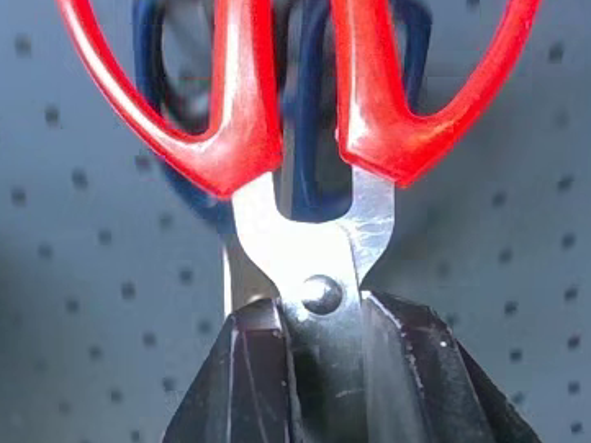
Check: pixel x=360, y=53 nearer than 40 mm to camera? Reply YES or NO.
NO
Need depth of pixel x=151, y=319 from the camera. Tell me briefly.
Estimated at 262 mm.
Estimate depth: pixel x=172, y=438. Tell me briefly.
Close to 72 mm.
What's the range from the camera to pixel x=347, y=432? Tell me briefly.
Roughly 99 mm from the viewpoint.
Give me the direct distance from pixel x=360, y=53 to pixel x=151, y=319. Tell me briefly.
Roughly 191 mm.
